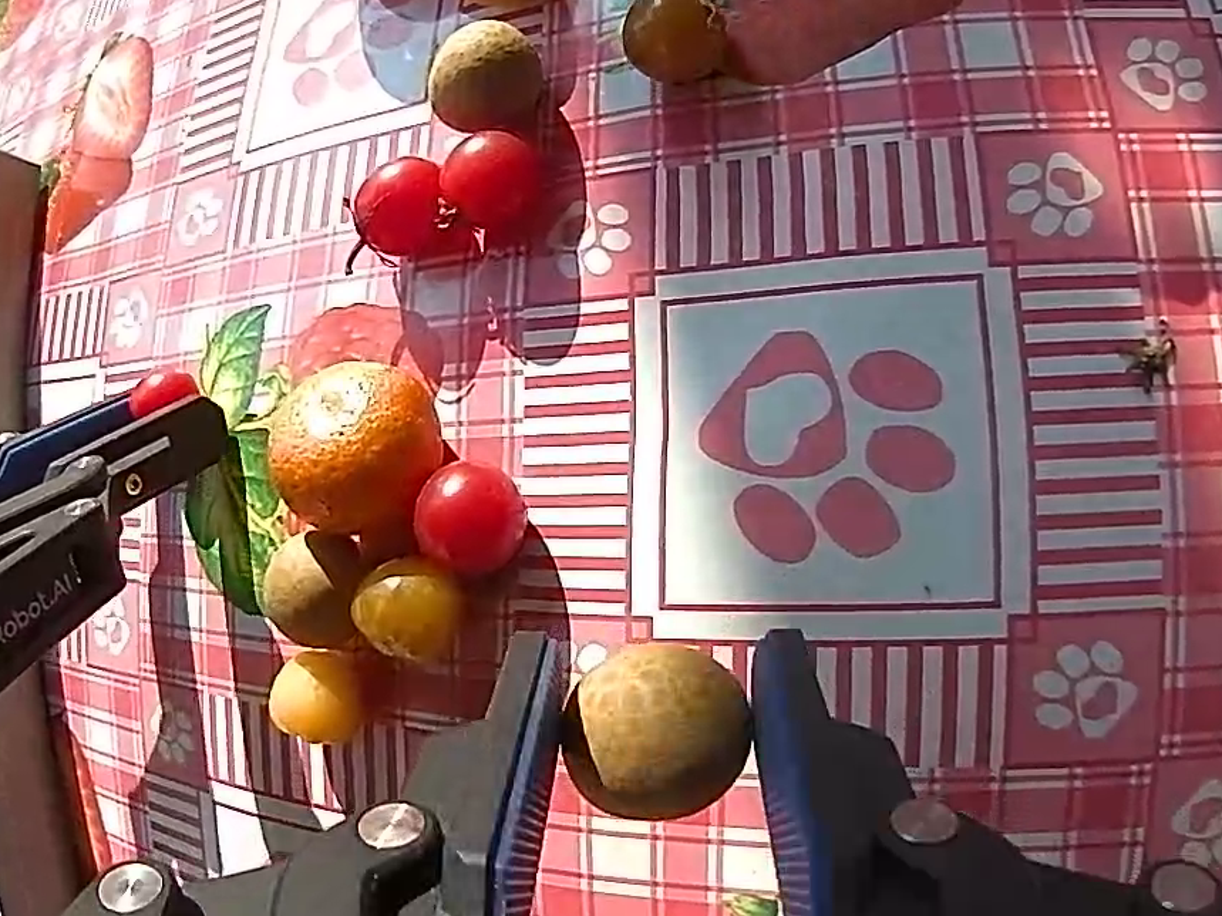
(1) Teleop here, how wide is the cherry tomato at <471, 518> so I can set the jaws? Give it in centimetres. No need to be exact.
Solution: Roughly 2 cm.
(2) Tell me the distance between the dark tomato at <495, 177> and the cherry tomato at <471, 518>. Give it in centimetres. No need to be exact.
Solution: Roughly 7 cm.
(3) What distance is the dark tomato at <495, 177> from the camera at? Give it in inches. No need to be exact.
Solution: Roughly 7 in.
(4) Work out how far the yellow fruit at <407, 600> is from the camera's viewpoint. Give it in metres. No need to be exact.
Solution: Roughly 0.17 m.
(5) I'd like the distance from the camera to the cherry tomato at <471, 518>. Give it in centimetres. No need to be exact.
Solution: Roughly 16 cm.
